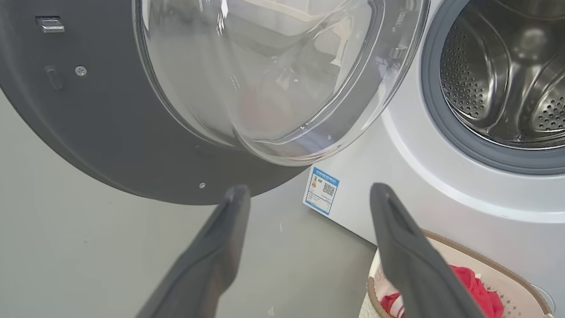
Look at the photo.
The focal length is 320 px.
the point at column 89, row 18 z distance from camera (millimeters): 232
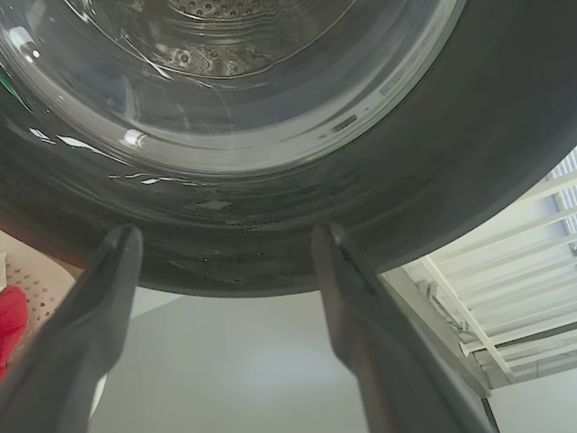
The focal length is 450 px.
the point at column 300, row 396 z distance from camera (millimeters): 1113
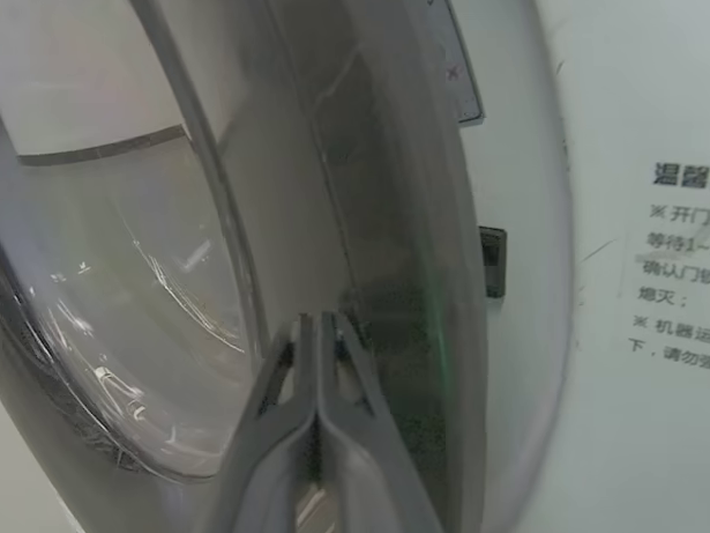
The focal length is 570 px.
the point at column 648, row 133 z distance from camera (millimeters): 130
